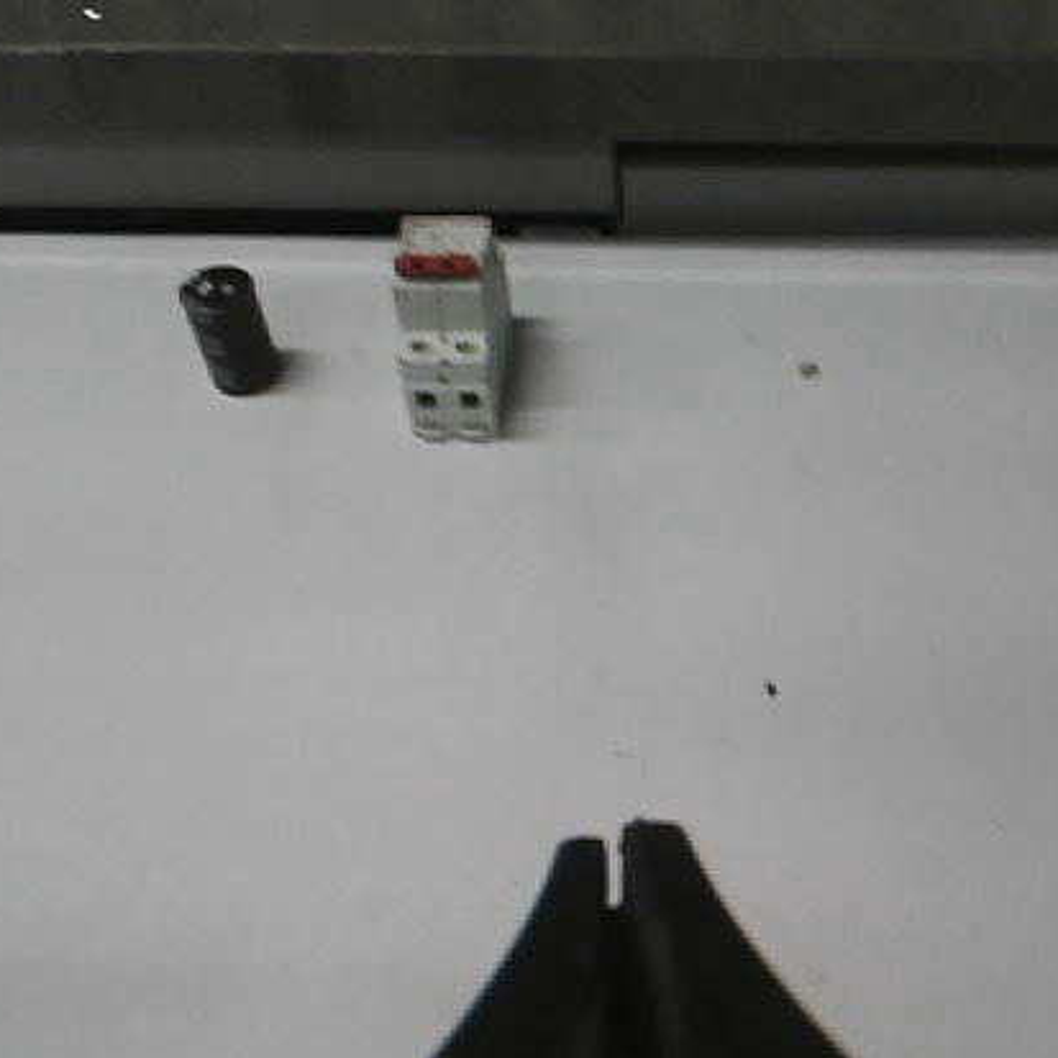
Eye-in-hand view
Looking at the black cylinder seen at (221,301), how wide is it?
2.8 centimeters.

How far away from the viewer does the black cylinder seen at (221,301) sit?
50.7 centimeters.

